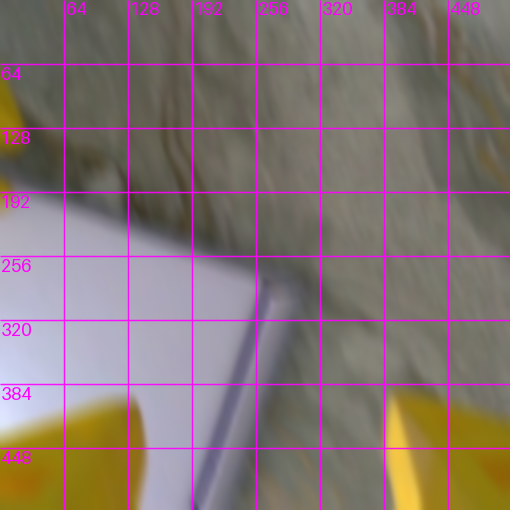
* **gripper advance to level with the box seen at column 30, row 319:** 9 cm
